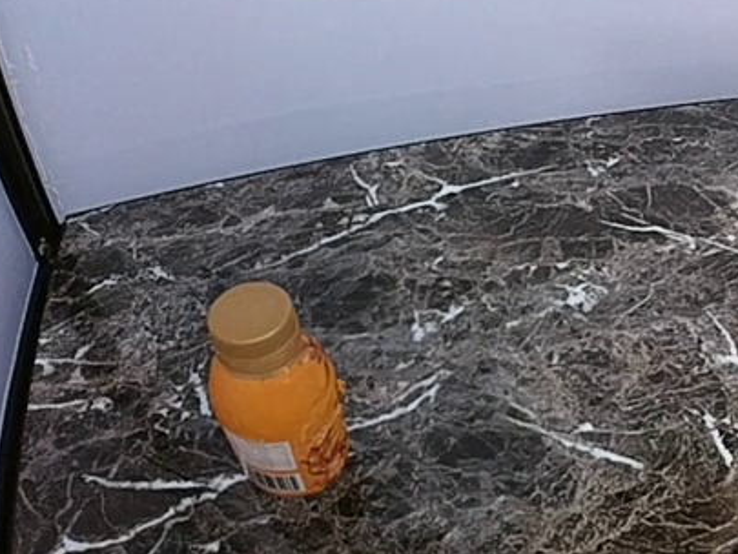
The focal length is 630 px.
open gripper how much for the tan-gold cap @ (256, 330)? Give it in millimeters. 39 mm
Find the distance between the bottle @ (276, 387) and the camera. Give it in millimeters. 265 mm
